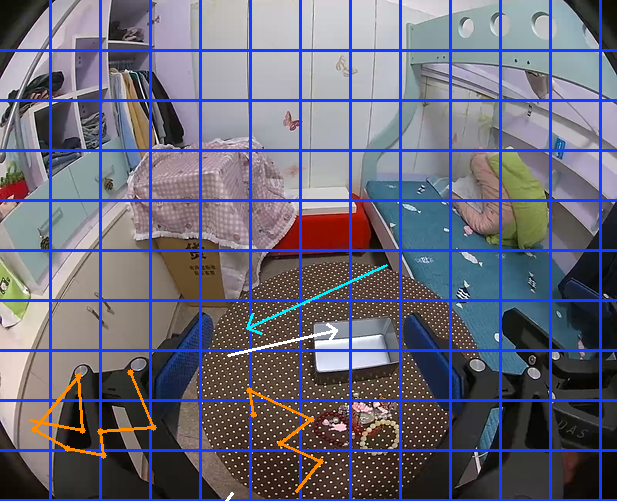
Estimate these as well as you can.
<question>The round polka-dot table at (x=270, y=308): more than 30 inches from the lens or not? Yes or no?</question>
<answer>No</answer>
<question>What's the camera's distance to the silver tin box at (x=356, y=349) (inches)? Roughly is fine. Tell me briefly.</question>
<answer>16 inches, roughly.</answer>
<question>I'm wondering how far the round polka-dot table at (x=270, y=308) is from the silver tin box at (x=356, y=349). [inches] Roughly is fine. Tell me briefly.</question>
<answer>Around 8 inches.</answer>
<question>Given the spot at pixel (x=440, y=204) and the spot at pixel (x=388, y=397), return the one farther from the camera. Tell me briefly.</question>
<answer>The spot at pixel (x=440, y=204), it's more distant.</answer>
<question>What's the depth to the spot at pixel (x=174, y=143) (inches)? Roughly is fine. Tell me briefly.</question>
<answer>It's roughly 44 inches from the lens.</answer>
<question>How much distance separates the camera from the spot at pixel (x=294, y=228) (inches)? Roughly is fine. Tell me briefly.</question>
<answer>Looks like 55 inches.</answer>
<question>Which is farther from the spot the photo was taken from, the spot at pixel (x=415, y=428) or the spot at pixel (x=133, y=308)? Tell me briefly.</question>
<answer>The spot at pixel (x=133, y=308).</answer>
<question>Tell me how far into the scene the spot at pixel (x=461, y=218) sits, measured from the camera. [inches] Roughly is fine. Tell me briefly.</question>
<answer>I'd say 49 inches.</answer>
